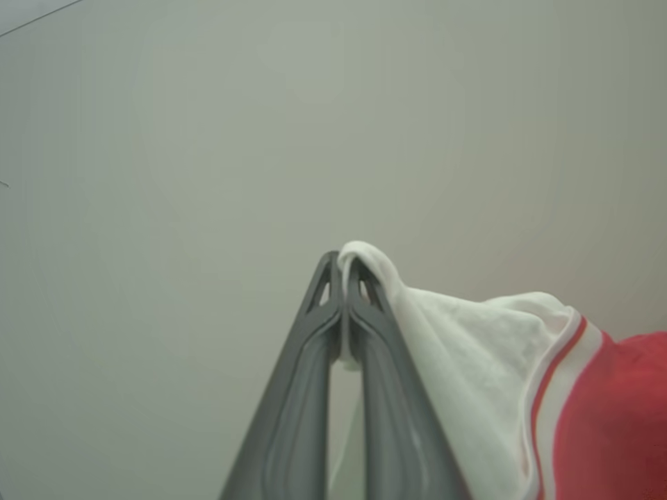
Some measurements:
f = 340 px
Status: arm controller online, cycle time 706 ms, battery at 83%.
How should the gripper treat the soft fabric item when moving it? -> Keep a firm but gentle pinch and move slowly so the fabric doesn't slip or snag.
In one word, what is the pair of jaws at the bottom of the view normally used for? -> Grasping
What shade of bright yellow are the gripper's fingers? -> They're dark grey, not yellow.
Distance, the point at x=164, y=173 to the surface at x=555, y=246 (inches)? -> Somewhere around 13.9 inches.
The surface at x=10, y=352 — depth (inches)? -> Maybe 13.5 inches.
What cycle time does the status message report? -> 706 ms
